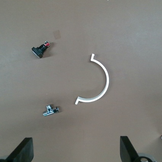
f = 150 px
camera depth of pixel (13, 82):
57.6 cm
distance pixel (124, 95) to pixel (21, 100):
39.6 cm
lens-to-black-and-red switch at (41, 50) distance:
52.1 cm
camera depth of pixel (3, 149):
61.1 cm
